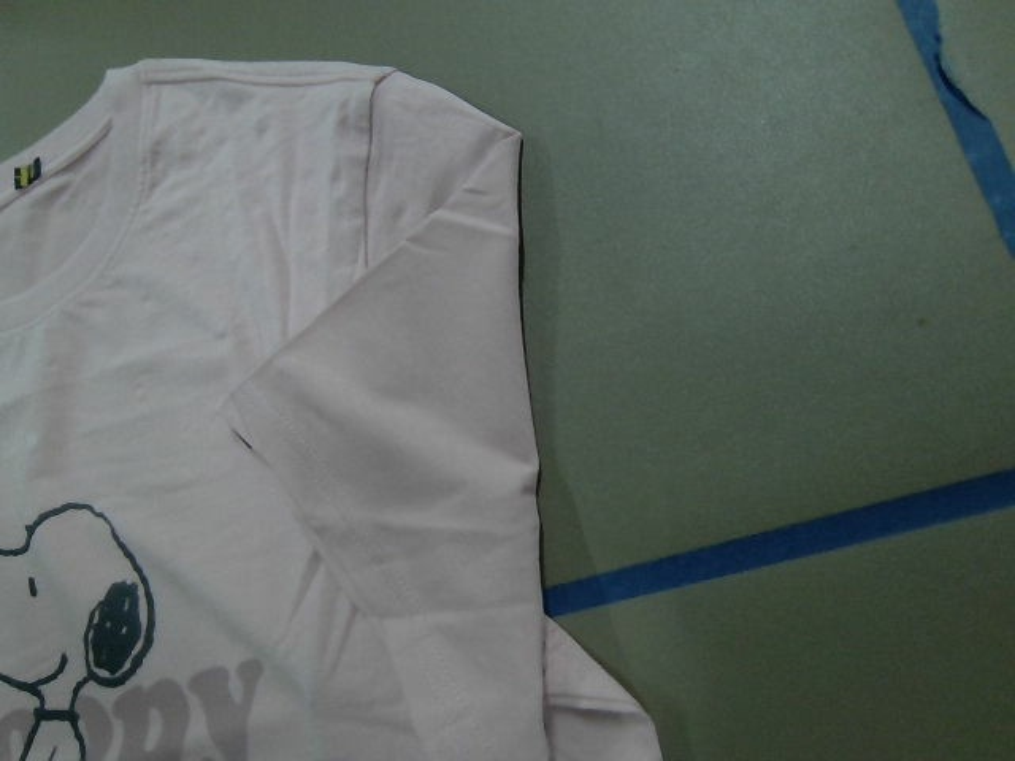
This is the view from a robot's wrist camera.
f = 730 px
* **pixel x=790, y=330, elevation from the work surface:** 0mm
